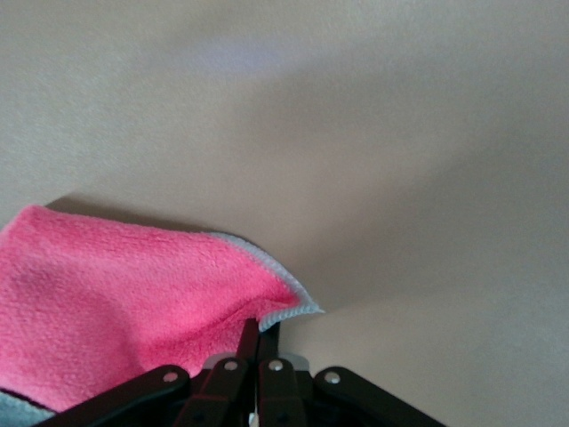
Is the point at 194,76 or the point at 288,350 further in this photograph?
the point at 288,350

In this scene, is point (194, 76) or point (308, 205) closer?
point (194, 76)

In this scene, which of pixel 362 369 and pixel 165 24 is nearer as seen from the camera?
pixel 165 24

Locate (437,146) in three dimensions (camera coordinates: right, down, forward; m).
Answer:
(0.074, -0.033, 0.167)

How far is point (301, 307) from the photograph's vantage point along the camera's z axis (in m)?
0.173

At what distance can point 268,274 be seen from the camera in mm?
169

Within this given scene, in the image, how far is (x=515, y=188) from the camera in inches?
6.91

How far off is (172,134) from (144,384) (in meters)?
0.103

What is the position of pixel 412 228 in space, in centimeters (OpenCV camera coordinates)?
(6.5, 0.7, 17.8)

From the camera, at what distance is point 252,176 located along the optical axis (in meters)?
0.165

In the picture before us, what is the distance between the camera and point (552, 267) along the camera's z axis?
19.1cm

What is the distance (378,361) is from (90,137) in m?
0.193

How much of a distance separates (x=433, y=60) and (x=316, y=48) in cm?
5.4

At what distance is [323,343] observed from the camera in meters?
0.195

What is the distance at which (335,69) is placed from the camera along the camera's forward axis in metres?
0.153

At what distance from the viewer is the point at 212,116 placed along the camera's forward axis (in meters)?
0.156

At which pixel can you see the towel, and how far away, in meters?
(133,294), 0.164 meters

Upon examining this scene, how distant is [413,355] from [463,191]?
100 millimetres
